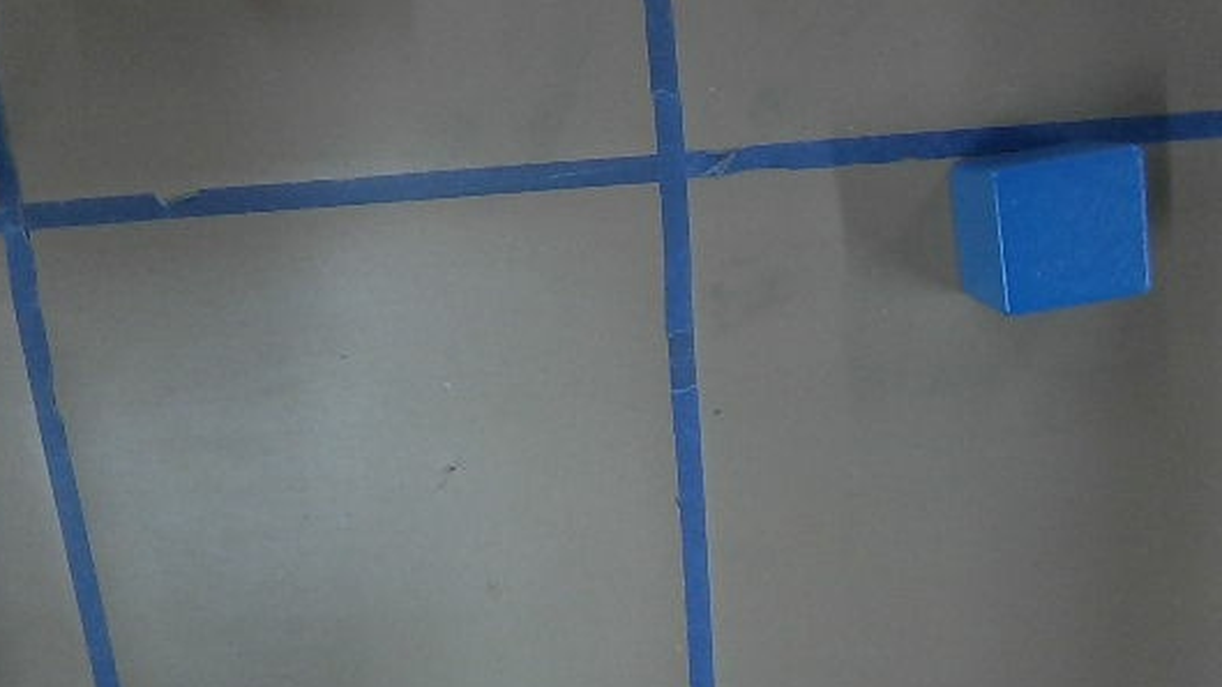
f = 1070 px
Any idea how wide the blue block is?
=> Close to 60 mm.
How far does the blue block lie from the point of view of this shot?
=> The depth is 344 mm.
